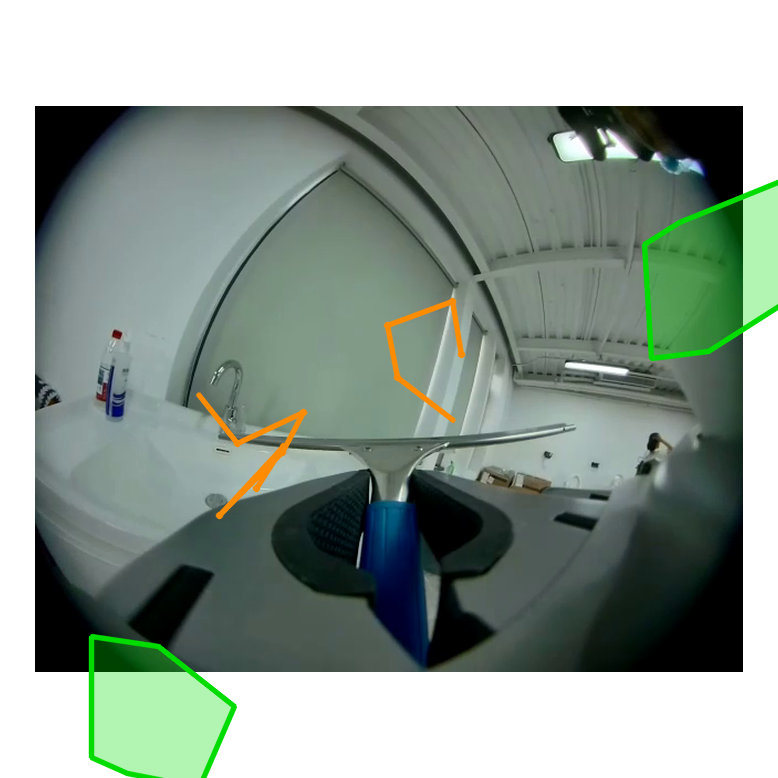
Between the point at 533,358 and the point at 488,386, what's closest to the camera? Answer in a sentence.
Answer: Pretty sure it's the point at 488,386.
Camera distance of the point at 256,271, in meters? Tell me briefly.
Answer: Maybe 0.57 metres.
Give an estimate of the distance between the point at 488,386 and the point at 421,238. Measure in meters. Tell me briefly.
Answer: Roughly 1.98 metres.
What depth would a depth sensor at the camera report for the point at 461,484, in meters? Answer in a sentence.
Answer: That's 0.07 metres.
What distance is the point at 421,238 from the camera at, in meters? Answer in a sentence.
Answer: It's roughly 1.21 metres from the lens.
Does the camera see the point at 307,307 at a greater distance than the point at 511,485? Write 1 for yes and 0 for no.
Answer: 0
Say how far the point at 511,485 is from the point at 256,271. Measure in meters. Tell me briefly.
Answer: Around 3.67 metres, point to point.
